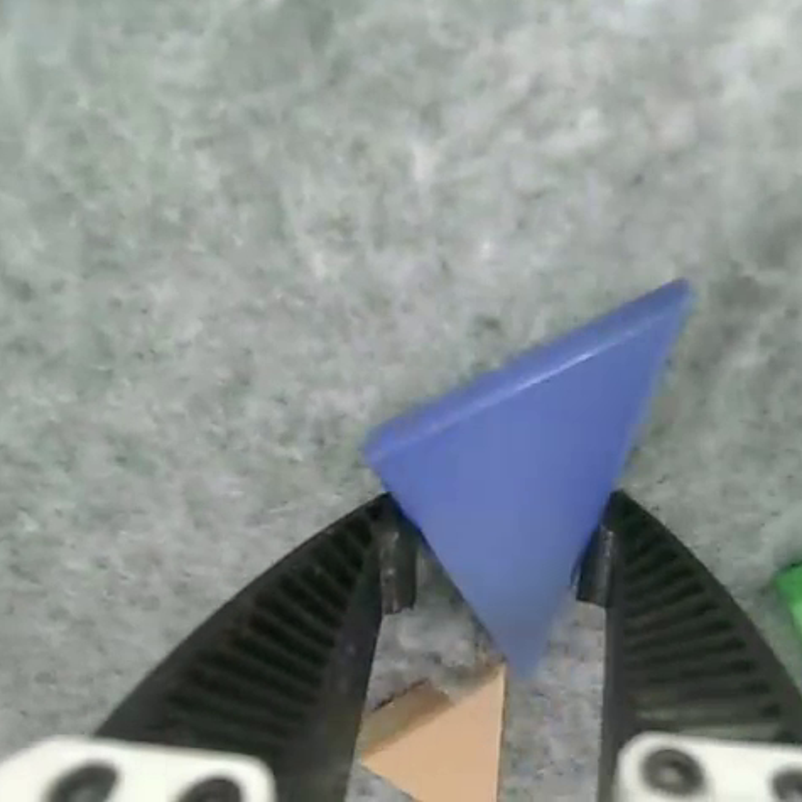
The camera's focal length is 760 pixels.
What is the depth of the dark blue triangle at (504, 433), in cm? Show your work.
Physical span ~ 3.1 cm
Opposite edges: (433, 402), (615, 482)
Apparent span = sqrt((615 - 433)**2 + (482 - 402)**2) = 199 px
Depth = focal length * physical span / apparent span = 760 * 3.1 / 199 = 11.8 cm
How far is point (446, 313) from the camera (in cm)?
10.6
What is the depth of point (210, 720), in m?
0.081
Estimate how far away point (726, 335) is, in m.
0.107
